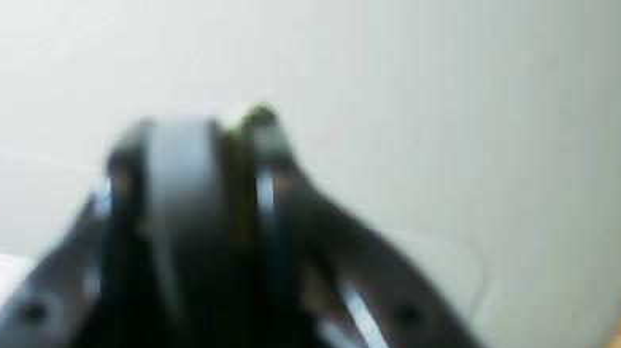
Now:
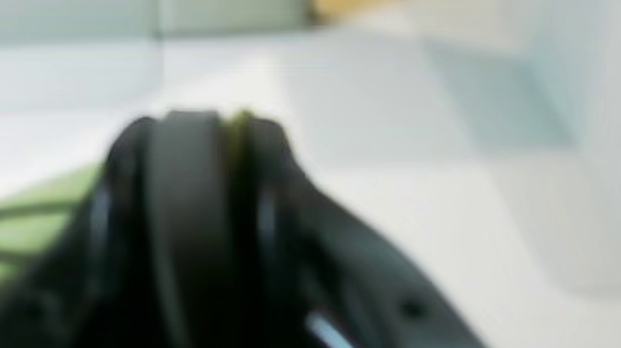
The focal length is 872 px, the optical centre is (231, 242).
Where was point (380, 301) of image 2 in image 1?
on the gripper
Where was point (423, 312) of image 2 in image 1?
on the gripper
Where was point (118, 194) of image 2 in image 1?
on the gripper
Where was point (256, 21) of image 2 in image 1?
out of view
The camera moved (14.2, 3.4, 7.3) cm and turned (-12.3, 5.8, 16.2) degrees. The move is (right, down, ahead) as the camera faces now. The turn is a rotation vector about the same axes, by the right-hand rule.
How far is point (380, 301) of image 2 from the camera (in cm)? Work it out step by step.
In image 1: it moves with the camera, so can't triangulate
Depth by eye ≈ 8.4 cm
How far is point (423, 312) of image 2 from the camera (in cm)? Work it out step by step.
In image 1: it moves with the camera, so can't triangulate
Depth by eye ≈ 8.3 cm
